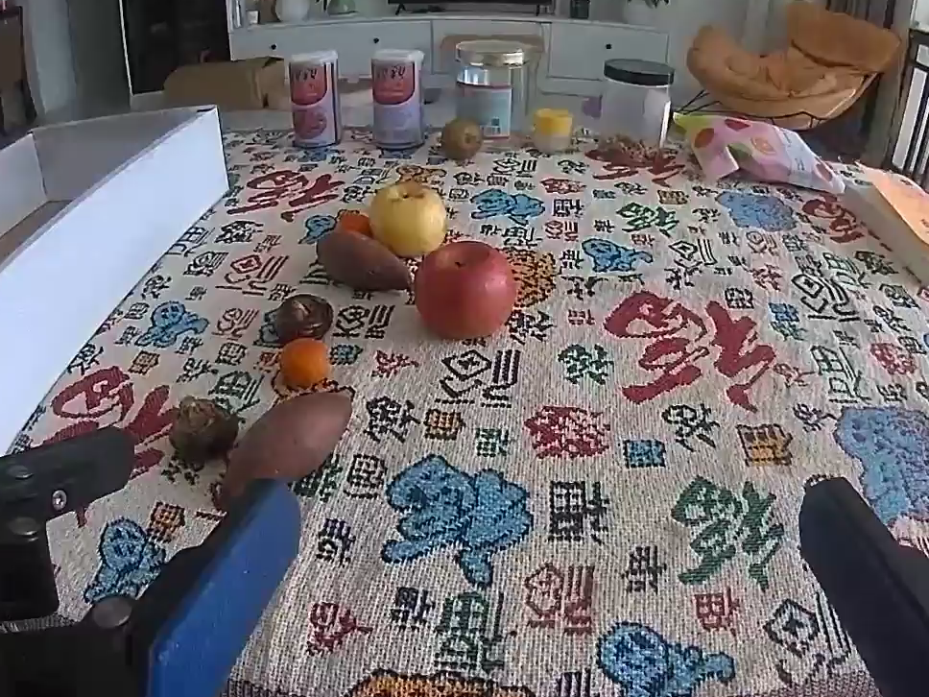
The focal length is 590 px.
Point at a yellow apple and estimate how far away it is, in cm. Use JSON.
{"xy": [406, 212], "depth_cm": 45.6}
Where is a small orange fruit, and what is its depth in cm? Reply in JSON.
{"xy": [305, 360], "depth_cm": 33.9}
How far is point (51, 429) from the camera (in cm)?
28.4
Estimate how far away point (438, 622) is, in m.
0.229
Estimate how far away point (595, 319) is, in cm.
42.6
